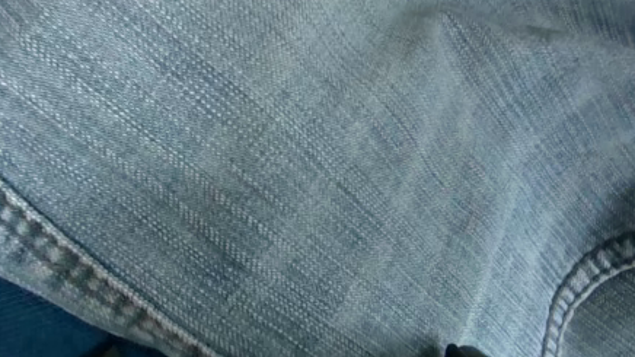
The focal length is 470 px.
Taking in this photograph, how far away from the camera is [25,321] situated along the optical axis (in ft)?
0.286

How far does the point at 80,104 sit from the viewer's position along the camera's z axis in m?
0.083

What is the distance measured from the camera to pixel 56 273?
81 mm

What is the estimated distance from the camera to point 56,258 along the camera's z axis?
8.0 cm

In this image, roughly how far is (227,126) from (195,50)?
1.5 centimetres

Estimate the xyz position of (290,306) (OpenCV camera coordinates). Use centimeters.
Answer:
(-0.6, 2.6, 9.4)

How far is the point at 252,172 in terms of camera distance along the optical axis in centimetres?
9.2

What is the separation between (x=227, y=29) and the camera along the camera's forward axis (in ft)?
0.297

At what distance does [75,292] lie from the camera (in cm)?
8.3

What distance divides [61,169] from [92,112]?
0.038 feet

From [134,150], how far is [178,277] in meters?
0.025

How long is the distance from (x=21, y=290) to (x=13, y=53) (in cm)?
4.4

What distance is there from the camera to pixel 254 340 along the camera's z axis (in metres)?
0.092

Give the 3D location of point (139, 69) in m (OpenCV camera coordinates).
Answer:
(-0.033, -0.020, 0.086)

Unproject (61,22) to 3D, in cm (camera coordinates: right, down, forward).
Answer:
(-4.5, -2.8, 8.2)

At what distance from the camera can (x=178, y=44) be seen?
8.8 cm

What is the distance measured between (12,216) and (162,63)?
3.8 centimetres
